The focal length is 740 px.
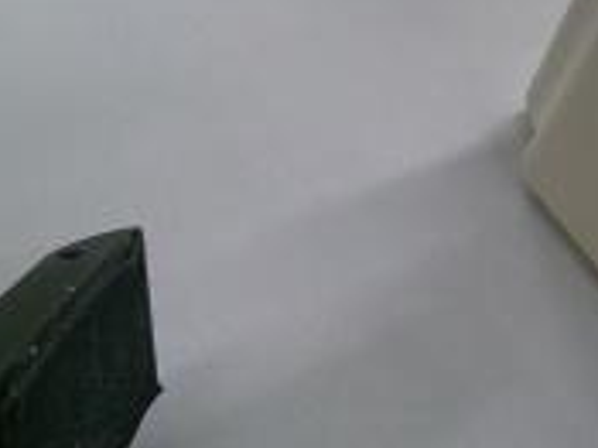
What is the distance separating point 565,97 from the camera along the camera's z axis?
14.3 cm

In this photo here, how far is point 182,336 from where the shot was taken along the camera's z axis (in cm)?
13.5

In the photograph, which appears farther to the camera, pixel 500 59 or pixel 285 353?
pixel 500 59

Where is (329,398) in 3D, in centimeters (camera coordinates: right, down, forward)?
(0.6, 3.2, 13.3)

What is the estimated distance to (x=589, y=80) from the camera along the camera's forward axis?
136 millimetres

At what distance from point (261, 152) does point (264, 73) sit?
2.2 cm

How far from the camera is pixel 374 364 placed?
0.137 meters

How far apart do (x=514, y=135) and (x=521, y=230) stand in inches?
1.07

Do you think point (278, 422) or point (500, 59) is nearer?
point (278, 422)

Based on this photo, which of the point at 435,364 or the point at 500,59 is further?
the point at 500,59

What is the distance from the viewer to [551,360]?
0.143m

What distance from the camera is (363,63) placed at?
0.179 meters

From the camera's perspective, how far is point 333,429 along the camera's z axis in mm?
130

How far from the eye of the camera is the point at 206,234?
0.147m

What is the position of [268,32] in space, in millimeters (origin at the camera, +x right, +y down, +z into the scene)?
(-7, -45, 179)

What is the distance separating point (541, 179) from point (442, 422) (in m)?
0.058

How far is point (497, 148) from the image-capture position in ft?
0.559

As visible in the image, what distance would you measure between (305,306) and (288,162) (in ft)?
0.111

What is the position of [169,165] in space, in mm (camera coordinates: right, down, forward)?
(-26, -12, 154)

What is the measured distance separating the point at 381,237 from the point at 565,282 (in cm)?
4.1

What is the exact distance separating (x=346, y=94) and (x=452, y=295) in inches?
2.14
